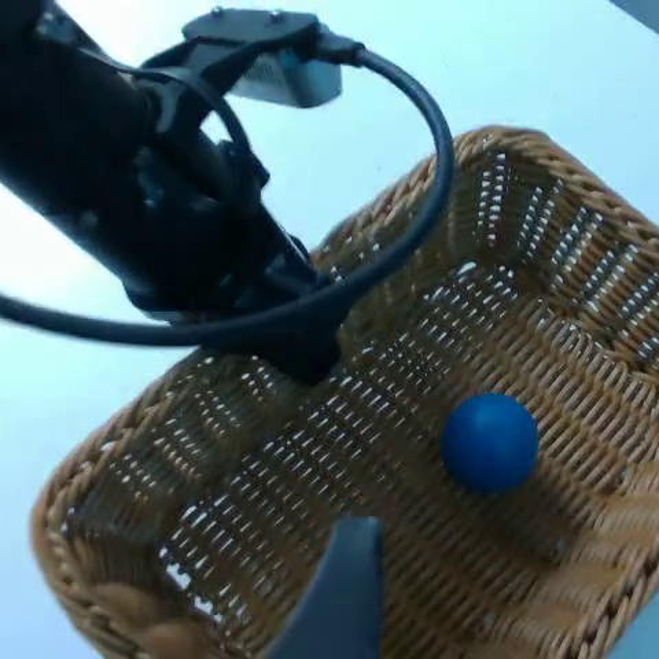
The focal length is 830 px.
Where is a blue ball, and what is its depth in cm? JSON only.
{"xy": [490, 435], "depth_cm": 40.6}
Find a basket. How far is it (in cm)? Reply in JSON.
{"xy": [181, 527], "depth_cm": 41.8}
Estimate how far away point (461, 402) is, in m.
0.435
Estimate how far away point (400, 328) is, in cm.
46.9
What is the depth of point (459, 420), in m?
0.419
